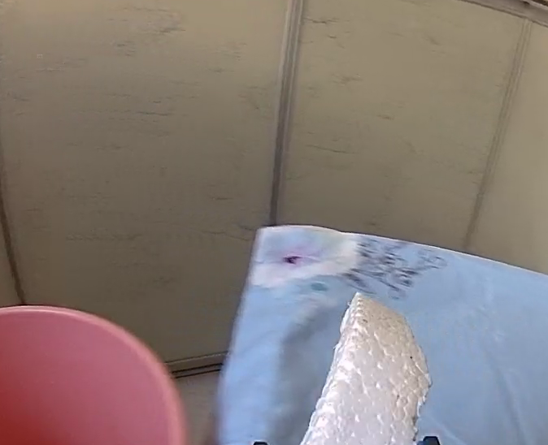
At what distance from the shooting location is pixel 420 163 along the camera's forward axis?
80.6 centimetres

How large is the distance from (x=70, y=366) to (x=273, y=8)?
0.510 m

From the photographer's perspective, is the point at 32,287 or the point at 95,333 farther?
the point at 32,287

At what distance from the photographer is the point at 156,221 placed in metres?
0.714

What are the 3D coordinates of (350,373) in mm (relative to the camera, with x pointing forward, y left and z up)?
(116, -18, -36)

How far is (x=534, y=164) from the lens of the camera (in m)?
0.884

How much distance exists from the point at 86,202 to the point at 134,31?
0.238 metres

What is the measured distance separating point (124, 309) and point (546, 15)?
33.63 inches

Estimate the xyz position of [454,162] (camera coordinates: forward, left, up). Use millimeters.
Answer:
(826, -304, 111)

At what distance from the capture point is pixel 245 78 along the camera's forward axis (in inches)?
25.88

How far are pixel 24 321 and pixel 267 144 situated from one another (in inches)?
18.89

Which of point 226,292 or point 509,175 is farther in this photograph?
point 509,175

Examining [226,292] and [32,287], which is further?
[226,292]

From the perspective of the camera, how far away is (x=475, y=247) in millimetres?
943

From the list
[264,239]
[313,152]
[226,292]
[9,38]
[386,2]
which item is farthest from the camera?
[226,292]

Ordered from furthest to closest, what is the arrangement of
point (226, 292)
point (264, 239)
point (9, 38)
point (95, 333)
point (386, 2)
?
point (226, 292) → point (386, 2) → point (9, 38) → point (264, 239) → point (95, 333)

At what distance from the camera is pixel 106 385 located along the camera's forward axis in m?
0.287

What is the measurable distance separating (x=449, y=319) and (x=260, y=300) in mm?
129

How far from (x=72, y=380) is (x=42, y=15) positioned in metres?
0.457

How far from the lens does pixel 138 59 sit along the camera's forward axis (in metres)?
0.602

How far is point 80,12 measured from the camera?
1.804 feet

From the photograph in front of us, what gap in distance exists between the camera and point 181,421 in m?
0.220

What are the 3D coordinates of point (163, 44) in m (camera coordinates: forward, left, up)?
(0.603, 0.143, 0.230)
